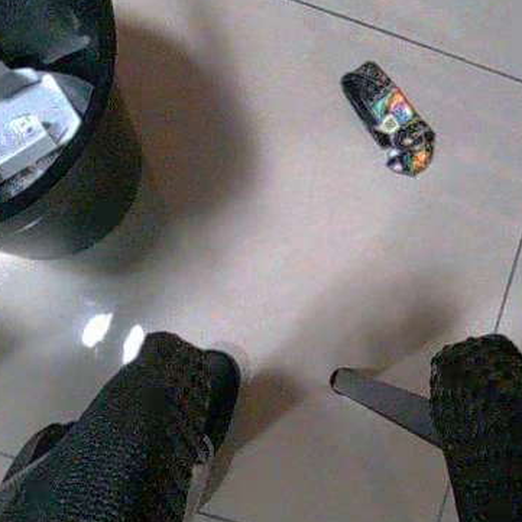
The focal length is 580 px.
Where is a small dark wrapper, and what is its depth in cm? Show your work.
Position in the image: (391, 119)
Endpoints: (361, 65), (423, 169)
Span in the image = √((423 − 361)² + (169 − 65)²) = 121 px
True span ≈ 12.7 cm
Depth = focal length × true span ÷ span in the image = 580 × 12.7 ÷ 121 = 60.9 cm
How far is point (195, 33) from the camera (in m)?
0.61
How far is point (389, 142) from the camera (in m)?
0.61
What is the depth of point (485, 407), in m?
0.08
